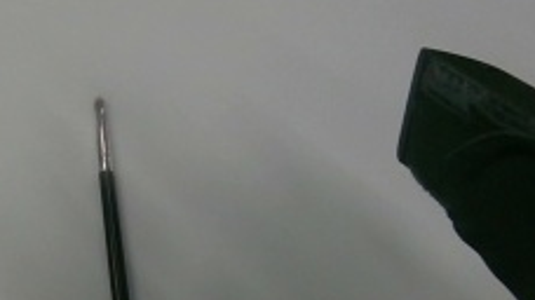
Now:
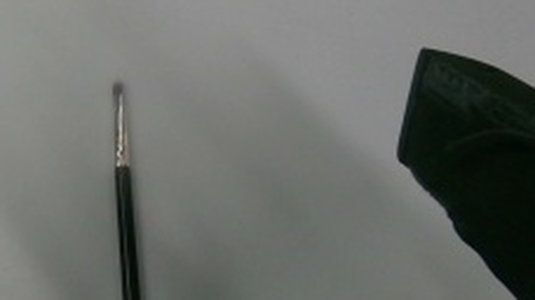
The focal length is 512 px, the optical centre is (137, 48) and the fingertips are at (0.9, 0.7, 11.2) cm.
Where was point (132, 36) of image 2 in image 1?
[111, 56]
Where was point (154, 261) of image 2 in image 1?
[141, 262]
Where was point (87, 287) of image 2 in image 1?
[76, 288]
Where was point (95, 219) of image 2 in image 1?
[81, 222]
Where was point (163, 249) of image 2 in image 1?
[150, 250]
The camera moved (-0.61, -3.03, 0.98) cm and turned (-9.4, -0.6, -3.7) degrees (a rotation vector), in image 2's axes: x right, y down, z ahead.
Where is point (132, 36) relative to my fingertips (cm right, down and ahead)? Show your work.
Same point in image 1: (111, 56)
Lens distortion: small
With the camera's turn undone = (111, 56) rotated by (9.4, 0.6, 3.7) degrees = (118, -30)
Disparity in y = -30 - 36 = -66 px
Pixels from centre = -30 - 48 = -78 px
Depth = (focal length * move down - pixels from centre * move ahead) / disparity = (512 * (-3.03) - (-78) * 0.98) / (-66) = (-1551.36 - (-76.44)) / (-66) = -1474.92 / (-66) = 22.3 cm
Right of the camera = (x - centre x) * depth / focal length = (132 - 137) * 22.3 / 512 = -0.2 cm
Down from the camera = (y - centre y) * depth / focal length = (36 - 48) * 22.3 / 512 = -0.5 cm
Offset = (right, down, depth) - fingertips = (-0.2, -0.5, 22.3) - (0.9, 0.7, 11.2) = (-1.1, -1.2, 11.1) cm
Between the fingers? no
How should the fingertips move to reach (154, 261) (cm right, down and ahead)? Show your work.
Same point in image 1: (141, 262)
Lens distortion: small
With the camera's turn undone = (141, 262) rotated by (9.4, 0.6, 3.7) degrees = (136, 169)
Disparity in y = 169 - 261 = -92 px
Pixels from centre = 169 - 48 = 121 px
Depth = (focal length * move down - pixels from centre * move ahead) / disparity = (512 * (-3.03) - 121 * 0.98) / (-92) = (-1551.36 - 118.58) / (-92) = -1669.94 / (-92) = 18.2 cm
Right of the camera = (x - centre x) * depth / focal length = (154 - 137) * 18.2 / 512 = 0.6 cm
Down from the camera = (y - centre y) * depth / focal length = (261 - 48) * 18.2 / 512 = 7.6 cm
Offset = (right, down, depth) - fingertips = (0.6, 7.6, 18.2) - (0.9, 0.7, 11.2) = (-0.3, 6.9, 7.0) cm
Between the fingers? no
